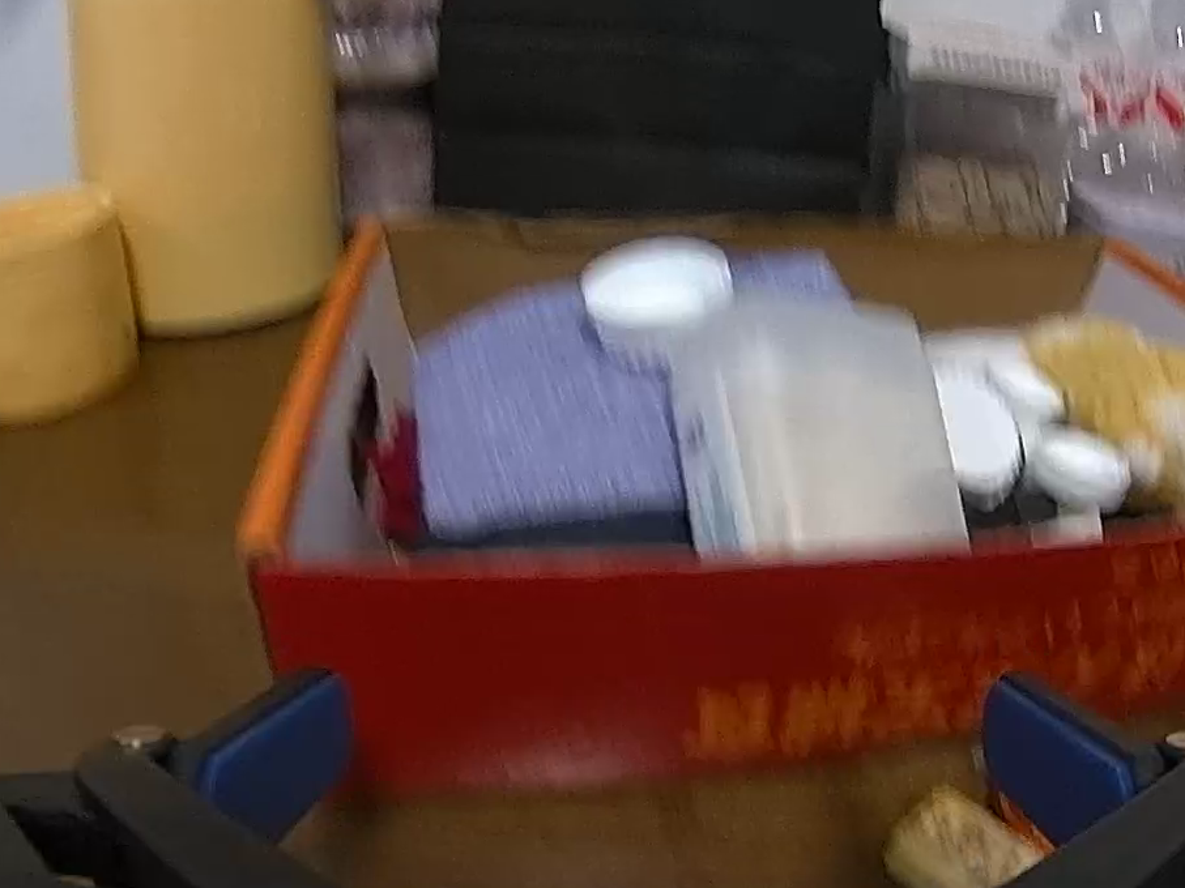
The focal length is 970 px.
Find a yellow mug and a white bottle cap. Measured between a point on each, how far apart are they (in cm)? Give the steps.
Yellow mug: at (25, 281), depth: about 32.4 cm
White bottle cap: at (642, 293), depth: about 26.0 cm
Difference across the image: about 25.3 cm
Depth difference = 32.4 - 26.0 = 6.4 cm
Distance = sqrt(difference across the image^2 + depth difference^2) = sqrt(25.3^2 + 6.4^2) = 26.1 cm
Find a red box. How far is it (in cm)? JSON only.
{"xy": [554, 664], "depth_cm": 18.5}
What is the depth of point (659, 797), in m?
0.213
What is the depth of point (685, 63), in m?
0.513
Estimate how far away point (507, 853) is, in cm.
19.7
